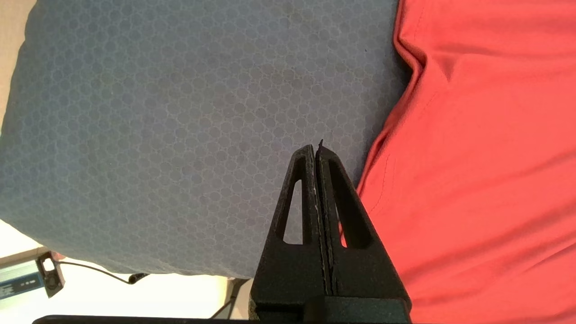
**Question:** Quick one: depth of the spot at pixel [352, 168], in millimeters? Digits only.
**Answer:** 202

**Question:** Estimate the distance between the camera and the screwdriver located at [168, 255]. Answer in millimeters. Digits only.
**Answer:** not in this picture

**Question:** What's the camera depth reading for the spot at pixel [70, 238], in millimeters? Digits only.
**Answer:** 205

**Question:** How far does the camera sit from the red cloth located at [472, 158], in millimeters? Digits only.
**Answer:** 237

